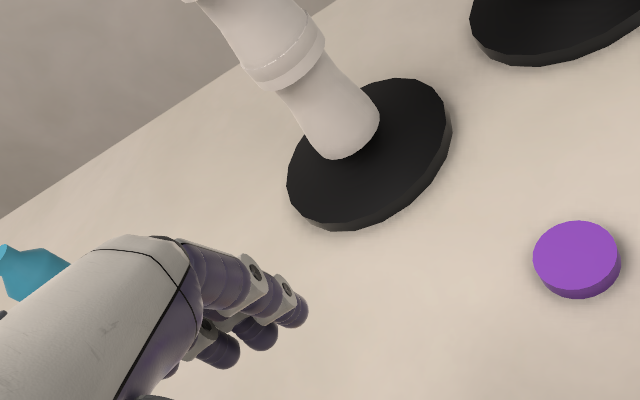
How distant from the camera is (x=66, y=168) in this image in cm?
204.8

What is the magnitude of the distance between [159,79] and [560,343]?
168.5cm

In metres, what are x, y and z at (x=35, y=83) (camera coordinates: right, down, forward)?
(-0.922, -0.378, 1.780)

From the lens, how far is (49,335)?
91 millimetres

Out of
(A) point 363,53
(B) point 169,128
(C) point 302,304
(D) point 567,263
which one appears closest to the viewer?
(C) point 302,304

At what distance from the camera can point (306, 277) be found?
1.655 feet

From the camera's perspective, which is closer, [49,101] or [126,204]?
[126,204]

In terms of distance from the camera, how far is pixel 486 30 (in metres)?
0.533

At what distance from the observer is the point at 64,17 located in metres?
1.630

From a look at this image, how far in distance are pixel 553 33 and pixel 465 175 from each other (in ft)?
0.487

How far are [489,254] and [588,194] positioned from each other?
8.2 cm

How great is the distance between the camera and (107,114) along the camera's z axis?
74.44 inches

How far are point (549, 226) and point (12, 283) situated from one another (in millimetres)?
519

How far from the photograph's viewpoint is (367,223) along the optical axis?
1.618 feet

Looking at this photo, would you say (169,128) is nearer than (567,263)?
No

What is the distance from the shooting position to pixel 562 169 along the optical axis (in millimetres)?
419

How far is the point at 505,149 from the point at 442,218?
79mm

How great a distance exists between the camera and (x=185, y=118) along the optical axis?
833mm

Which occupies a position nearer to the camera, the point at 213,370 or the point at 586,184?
the point at 586,184

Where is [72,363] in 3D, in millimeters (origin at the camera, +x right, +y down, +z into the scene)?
(-39, 26, 87)

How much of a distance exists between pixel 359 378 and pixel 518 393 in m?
0.118

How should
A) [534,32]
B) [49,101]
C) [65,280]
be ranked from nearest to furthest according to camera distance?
[65,280] → [534,32] → [49,101]

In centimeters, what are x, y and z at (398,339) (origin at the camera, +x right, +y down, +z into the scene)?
(5.9, 10.5, 41.5)
